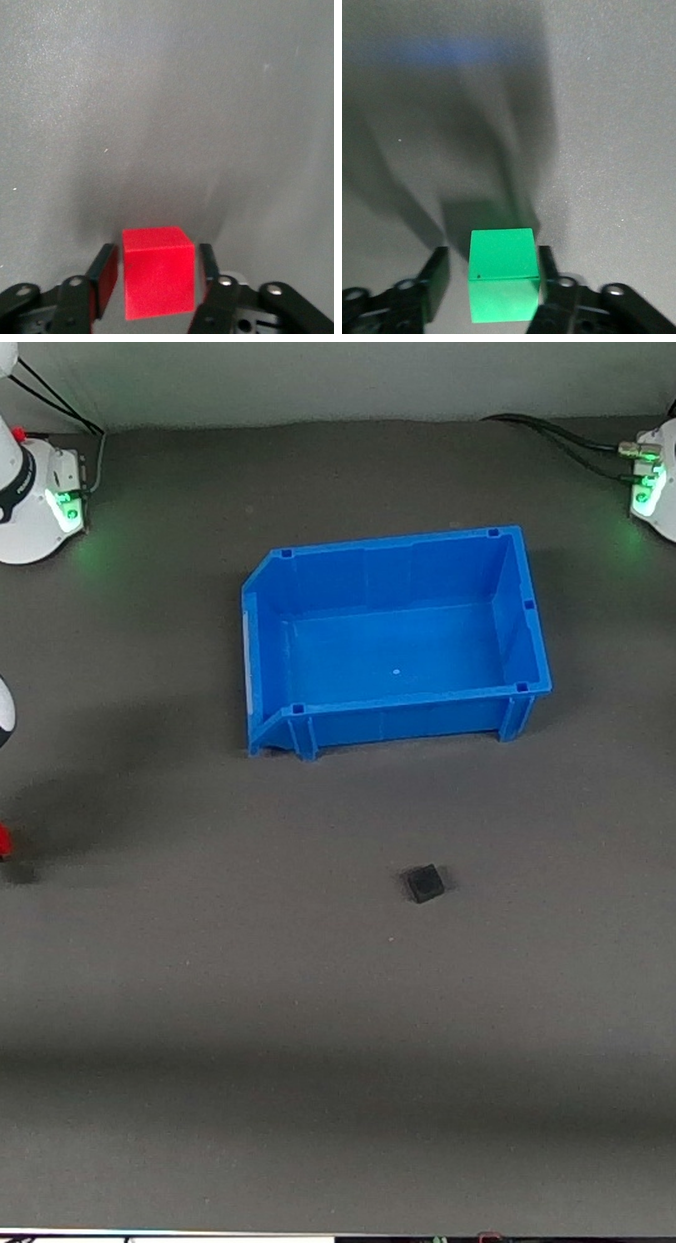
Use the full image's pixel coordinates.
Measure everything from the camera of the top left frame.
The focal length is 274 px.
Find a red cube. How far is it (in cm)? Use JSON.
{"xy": [158, 273], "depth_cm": 12.7}
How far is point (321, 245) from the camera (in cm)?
18.0
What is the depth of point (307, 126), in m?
0.173
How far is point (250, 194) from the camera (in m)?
0.169
